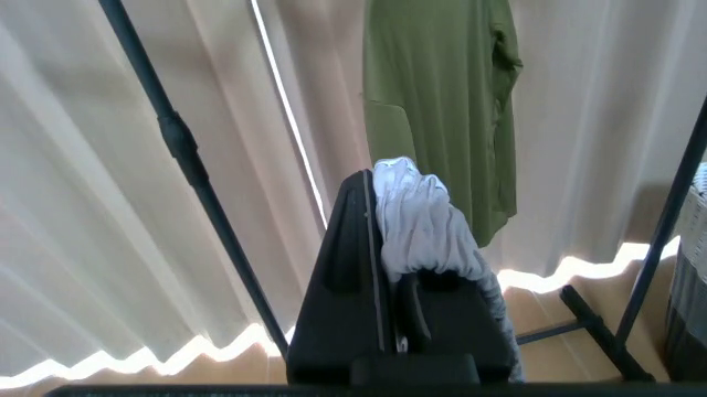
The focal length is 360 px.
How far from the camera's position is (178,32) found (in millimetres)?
552

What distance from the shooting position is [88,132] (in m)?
0.625

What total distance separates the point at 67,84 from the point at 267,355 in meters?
0.824

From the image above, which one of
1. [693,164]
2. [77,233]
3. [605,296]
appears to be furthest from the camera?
[605,296]

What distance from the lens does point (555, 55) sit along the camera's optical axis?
2.073 feet

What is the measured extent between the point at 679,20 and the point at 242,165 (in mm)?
809

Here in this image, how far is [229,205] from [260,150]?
15.0 cm

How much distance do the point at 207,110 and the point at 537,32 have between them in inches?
23.02

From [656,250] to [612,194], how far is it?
0.192 meters

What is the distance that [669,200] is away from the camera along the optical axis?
589 millimetres

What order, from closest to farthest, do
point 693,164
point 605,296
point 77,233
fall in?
1. point 693,164
2. point 77,233
3. point 605,296

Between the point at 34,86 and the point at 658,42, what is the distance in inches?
41.40

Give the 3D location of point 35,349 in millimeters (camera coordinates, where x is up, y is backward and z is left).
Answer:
(-392, -926, 813)

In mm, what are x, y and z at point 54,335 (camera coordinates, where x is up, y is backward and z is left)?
(-350, -906, 749)

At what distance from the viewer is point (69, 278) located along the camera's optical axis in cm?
80.7

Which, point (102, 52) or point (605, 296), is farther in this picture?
point (605, 296)

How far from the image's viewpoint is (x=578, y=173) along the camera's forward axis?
2.538ft

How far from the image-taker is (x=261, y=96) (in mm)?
615

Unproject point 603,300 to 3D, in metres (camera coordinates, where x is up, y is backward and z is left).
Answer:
(-0.271, -0.943, -0.672)

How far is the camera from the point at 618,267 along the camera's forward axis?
96.1 centimetres

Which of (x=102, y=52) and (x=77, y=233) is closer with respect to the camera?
(x=102, y=52)

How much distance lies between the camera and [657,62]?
646 millimetres
